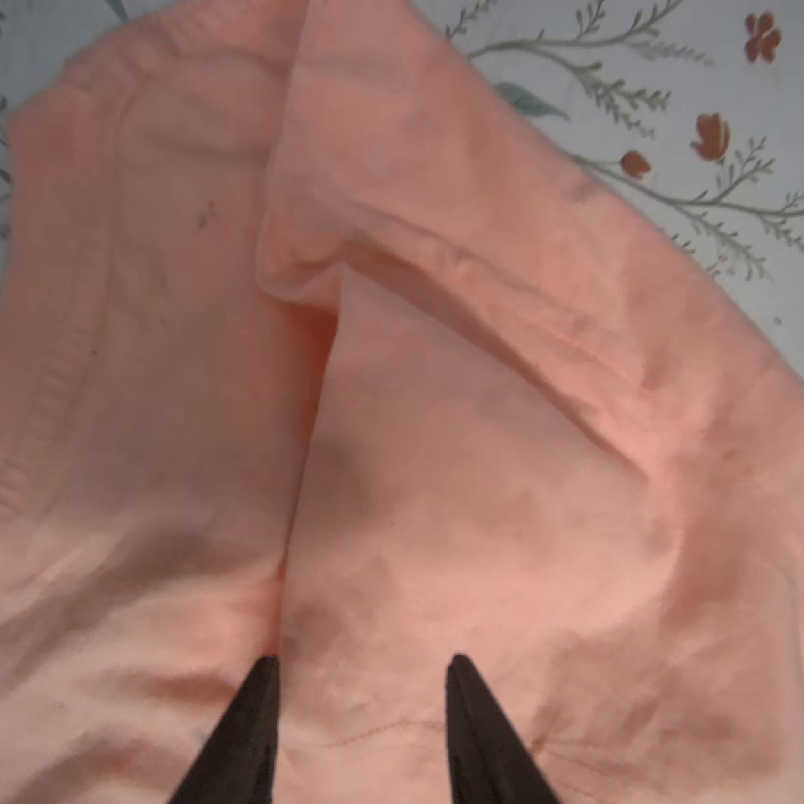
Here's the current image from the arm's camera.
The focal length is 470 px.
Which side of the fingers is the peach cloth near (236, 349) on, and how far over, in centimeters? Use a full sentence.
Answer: With respect to the gripper tips, the lateral displacement of the peach cloth near (236, 349) is 3.3 cm left.
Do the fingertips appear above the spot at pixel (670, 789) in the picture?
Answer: Yes.
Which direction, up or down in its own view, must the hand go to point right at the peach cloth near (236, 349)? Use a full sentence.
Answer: As shown by the wrist cam, the gripper reaches the peach cloth near (236, 349) in aim by moving up.
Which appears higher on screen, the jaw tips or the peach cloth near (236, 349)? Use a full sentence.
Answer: The peach cloth near (236, 349) is higher in the photo.
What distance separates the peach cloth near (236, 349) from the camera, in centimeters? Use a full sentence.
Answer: The camera's distance to the peach cloth near (236, 349) comes out to 13.3 cm.
